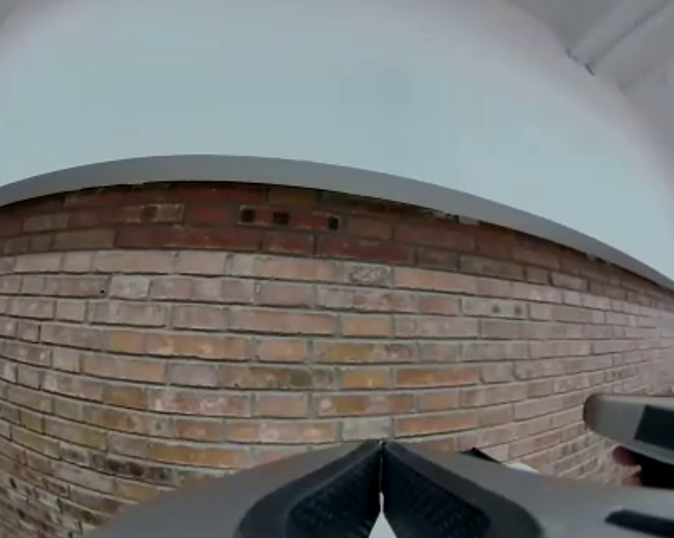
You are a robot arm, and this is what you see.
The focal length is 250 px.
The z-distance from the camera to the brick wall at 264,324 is 52.6 centimetres.
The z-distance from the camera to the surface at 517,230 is 67.8 centimetres.
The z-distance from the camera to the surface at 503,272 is 63.0 centimetres.
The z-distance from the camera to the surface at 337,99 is 52.3 centimetres.
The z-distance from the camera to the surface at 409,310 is 56.7 centimetres.
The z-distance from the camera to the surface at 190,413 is 45.7 centimetres.
